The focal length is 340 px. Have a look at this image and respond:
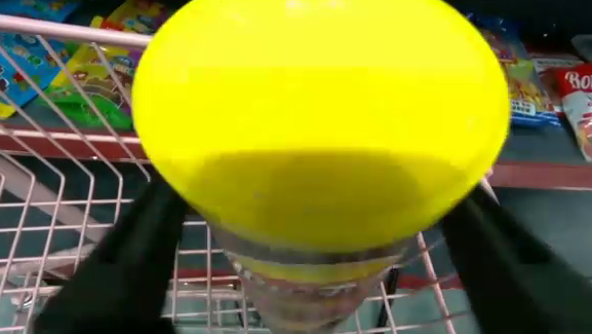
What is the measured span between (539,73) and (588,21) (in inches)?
8.36

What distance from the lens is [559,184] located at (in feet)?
1.644

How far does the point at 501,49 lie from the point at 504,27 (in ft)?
0.233

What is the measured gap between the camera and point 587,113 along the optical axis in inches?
20.08

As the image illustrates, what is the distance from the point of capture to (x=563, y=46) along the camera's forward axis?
63.6 centimetres

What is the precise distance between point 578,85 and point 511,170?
19.2 centimetres

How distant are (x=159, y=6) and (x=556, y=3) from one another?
689 mm

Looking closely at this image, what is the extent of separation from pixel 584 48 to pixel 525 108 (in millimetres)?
261

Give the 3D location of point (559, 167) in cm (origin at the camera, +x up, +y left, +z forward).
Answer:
(0.0, -37.3, 48.0)

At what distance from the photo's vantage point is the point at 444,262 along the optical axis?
86.5 centimetres

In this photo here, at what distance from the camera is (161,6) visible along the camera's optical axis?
53.9 centimetres

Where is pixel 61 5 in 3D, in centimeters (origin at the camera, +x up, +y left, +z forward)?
(25.5, 37.3, 51.9)

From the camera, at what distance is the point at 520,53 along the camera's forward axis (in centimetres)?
56.2

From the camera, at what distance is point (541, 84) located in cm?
53.7

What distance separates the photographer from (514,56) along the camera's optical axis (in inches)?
21.92

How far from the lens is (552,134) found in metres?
0.505

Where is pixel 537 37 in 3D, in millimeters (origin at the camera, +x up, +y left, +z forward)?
(245, -456, 648)

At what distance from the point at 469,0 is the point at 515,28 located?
0.333ft
